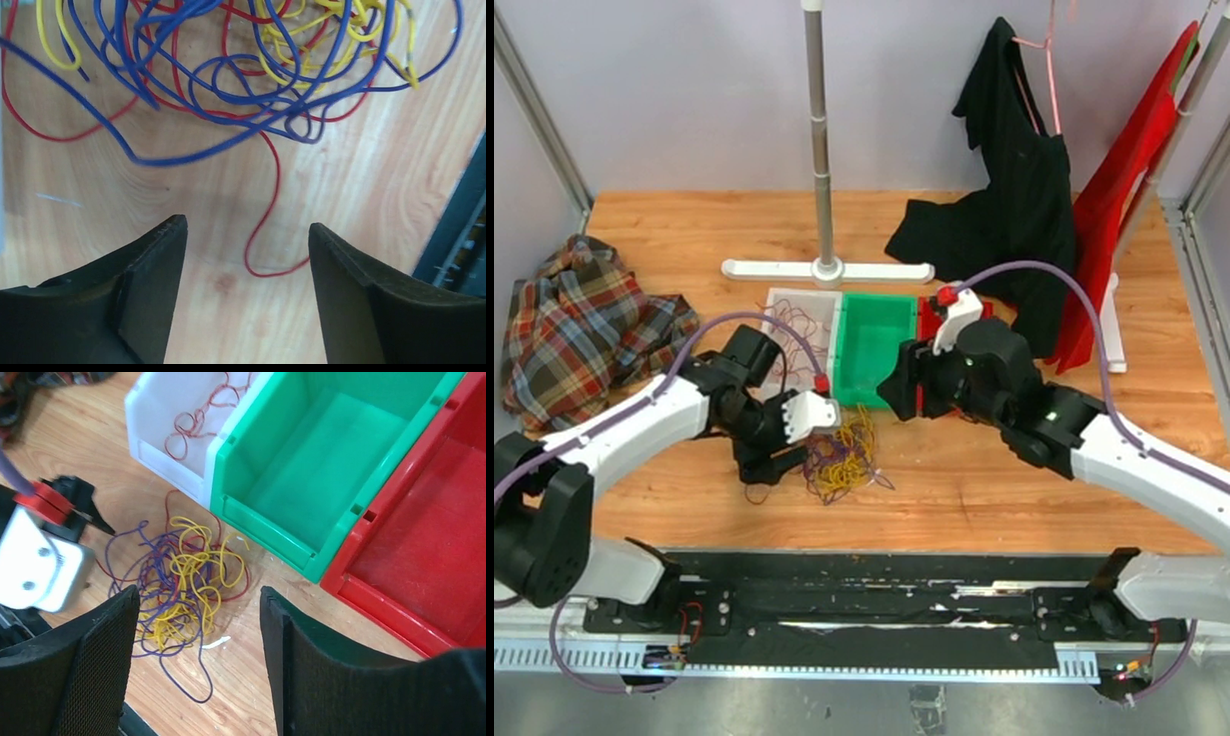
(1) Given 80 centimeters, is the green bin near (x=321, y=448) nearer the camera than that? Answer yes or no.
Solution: Yes
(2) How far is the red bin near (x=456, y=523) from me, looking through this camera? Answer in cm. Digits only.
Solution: 28.3
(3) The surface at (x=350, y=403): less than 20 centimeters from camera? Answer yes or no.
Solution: No
